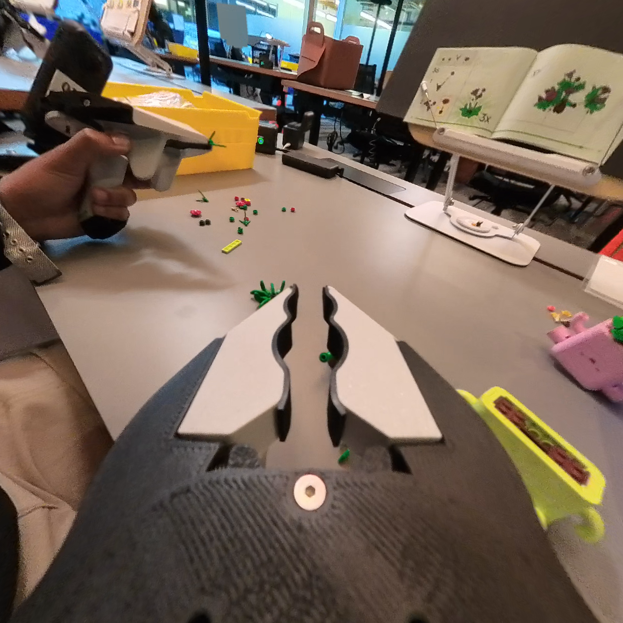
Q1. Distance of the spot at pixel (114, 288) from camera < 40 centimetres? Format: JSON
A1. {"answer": true}

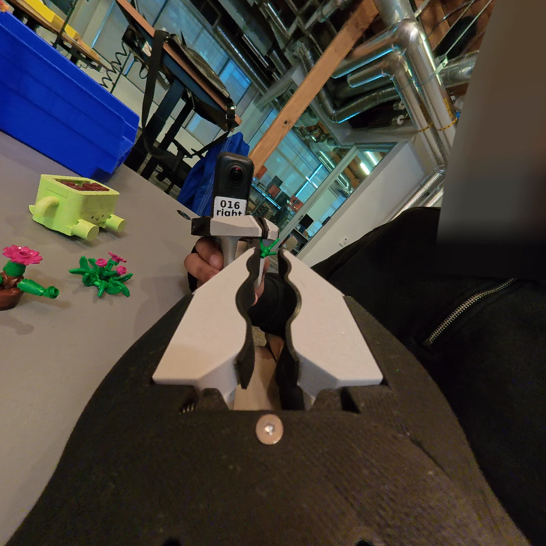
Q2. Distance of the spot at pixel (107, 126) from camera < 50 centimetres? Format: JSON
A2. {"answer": true}

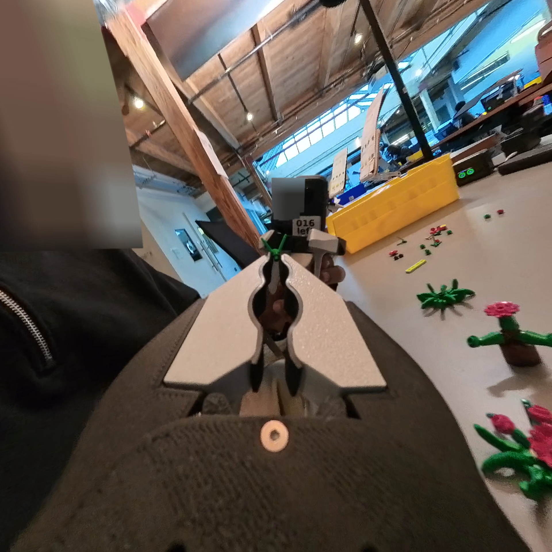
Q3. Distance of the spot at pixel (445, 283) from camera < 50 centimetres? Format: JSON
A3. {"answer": true}

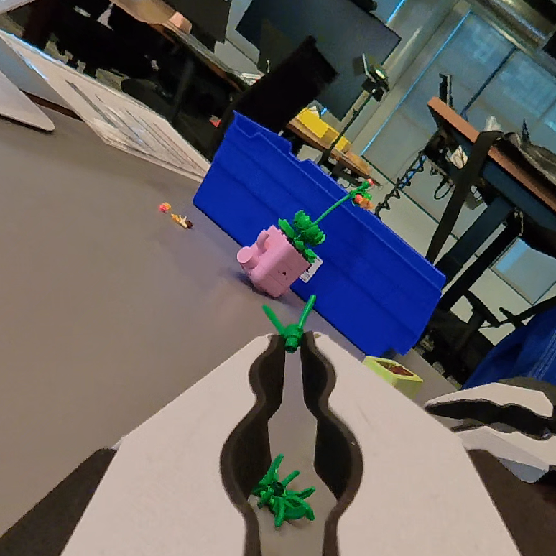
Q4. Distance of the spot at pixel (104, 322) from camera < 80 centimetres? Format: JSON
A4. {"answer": true}

